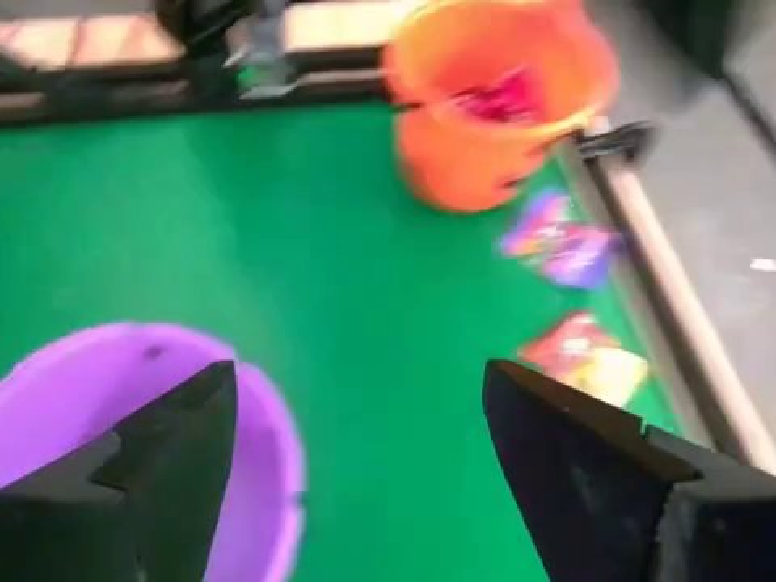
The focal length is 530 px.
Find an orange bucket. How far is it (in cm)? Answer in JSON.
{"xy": [463, 41], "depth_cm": 47.2}
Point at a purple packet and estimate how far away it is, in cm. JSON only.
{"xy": [577, 264], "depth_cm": 46.3}
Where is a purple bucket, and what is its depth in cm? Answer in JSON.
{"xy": [96, 374], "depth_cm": 31.6}
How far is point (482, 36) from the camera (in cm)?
46.9
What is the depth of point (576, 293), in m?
0.462
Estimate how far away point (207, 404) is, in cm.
8.2
